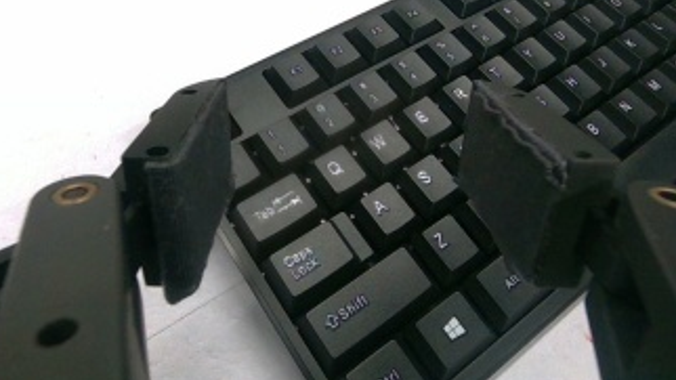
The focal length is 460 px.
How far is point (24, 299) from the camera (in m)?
0.056
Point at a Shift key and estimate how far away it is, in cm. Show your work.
Pixel: (364, 309)
Opposite edges: (311, 349), (421, 272)
Span in the image = sqrt((421 - 311)^2 + (349 - 272)^2) = 134 px
Physical span: about 3.8 cm
Depth = focal length * physical span / span in the image = 460 * 3.8 / 134 = 13.0 cm
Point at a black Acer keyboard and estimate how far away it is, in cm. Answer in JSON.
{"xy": [603, 15], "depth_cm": 19.1}
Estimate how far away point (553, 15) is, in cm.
19.0
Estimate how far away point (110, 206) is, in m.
0.073
